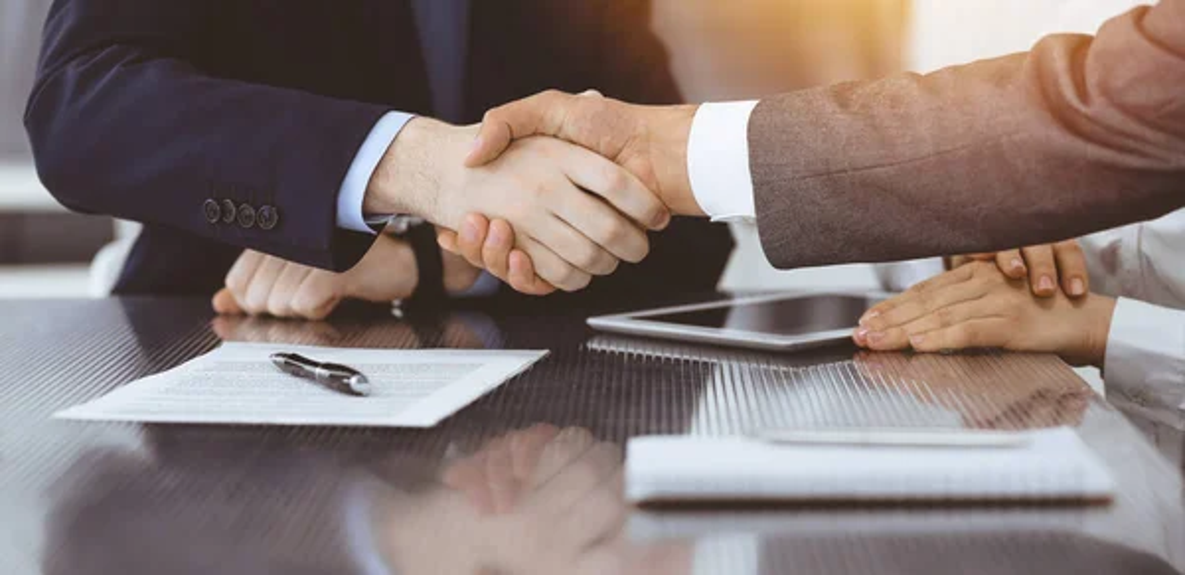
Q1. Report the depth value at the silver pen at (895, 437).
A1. 2.9 ft

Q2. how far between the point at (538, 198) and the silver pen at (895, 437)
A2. 1.7 ft

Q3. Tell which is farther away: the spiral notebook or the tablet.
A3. the tablet

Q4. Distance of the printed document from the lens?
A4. 3.4 ft

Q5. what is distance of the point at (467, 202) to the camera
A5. 4.5 ft

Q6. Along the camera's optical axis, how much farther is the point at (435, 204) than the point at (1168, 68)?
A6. 0.8 ft

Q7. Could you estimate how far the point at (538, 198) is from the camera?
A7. 4.4 ft

